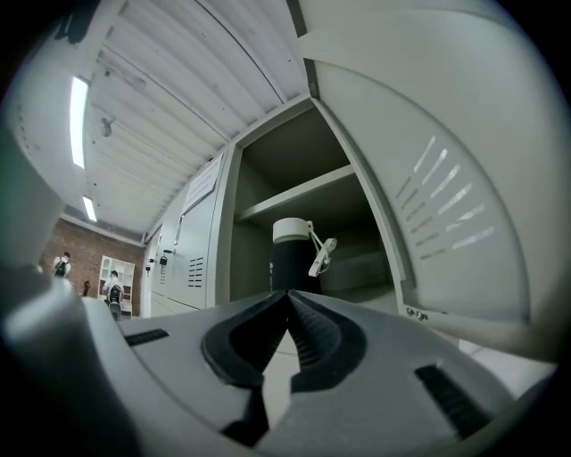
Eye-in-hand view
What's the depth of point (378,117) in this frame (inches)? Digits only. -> 3.2
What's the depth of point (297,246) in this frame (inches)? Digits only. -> 8.3
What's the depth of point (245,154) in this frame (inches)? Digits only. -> 14.6
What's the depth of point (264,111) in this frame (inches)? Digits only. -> 42.2
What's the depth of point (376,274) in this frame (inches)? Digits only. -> 16.1
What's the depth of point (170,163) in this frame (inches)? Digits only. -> 54.8
